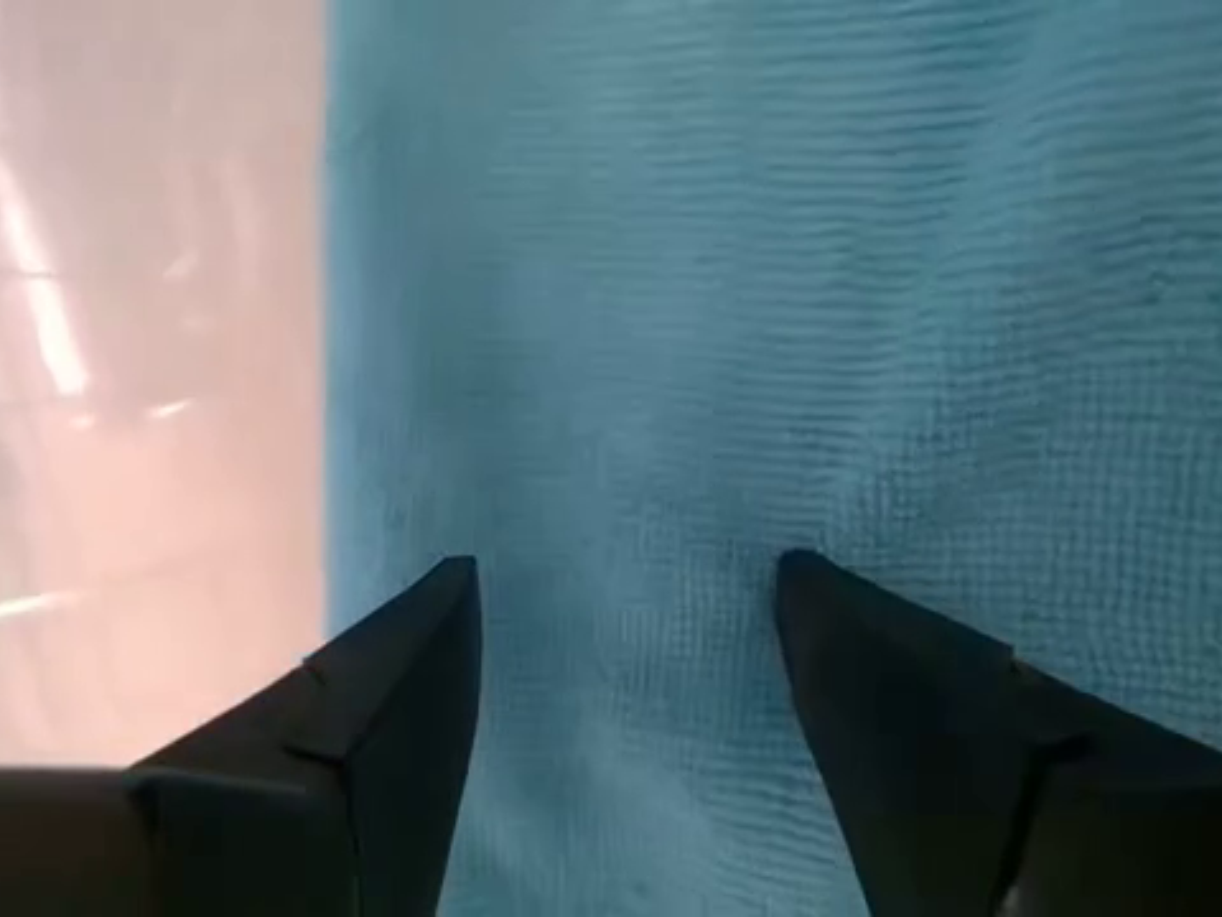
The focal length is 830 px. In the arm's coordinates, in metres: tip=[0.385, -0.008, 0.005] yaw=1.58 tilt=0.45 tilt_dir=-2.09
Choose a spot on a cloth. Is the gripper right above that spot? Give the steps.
Cloth: at (859, 278)
Going straight down, the gripper lands at: (650, 595)
Offset right in the image ≈ 0.025 m
Offset up in the image ≈ 0.044 m
Image right, in the arm's axes = (cos(yaw), sin(yaw)) = (cos(1.58), sin(1.58)) = (-0.009, 1.000)
Image up, in the arm's axes = (-sin(yaw), cos(yaw)) = (-1.000, -0.009)
Move = offset right · image right + offset up · image up = 0.025 · (-0.009, 1.000) + 0.044 · (-1.000, -0.009) = (-0.044, 0.025) m
Target = tip + move = (0.385, -0.008) + (-0.044, 0.025) = (0.341, 0.017) m
Distance to move = √((-0.044)² + 0.025²) = 0.051 m
Lined up (within 0.02 m)? 0.051 ≥ 0.02, so no
